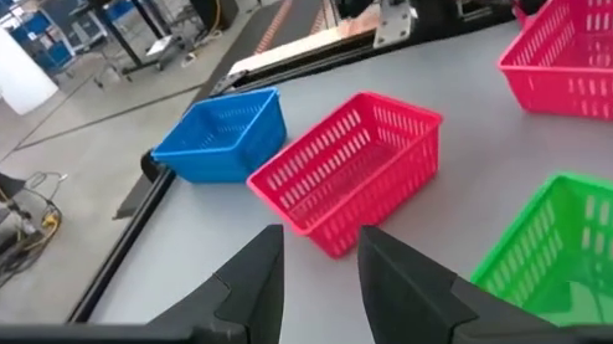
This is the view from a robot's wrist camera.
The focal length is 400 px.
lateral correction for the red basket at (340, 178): Right: 0.044 m.
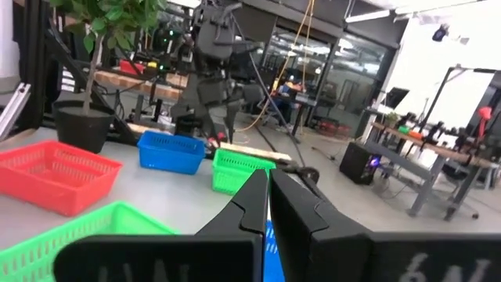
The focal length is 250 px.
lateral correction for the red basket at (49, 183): Left: 0.321 m.
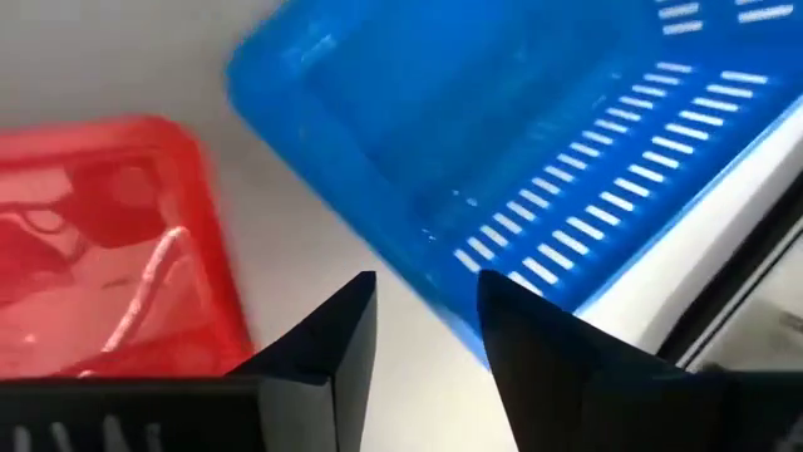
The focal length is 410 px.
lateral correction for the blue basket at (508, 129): Right: 0.033 m.
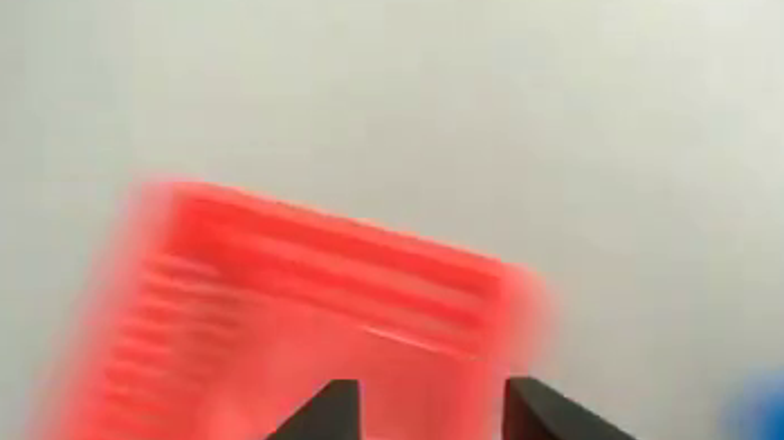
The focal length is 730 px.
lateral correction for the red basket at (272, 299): Left: 0.053 m.
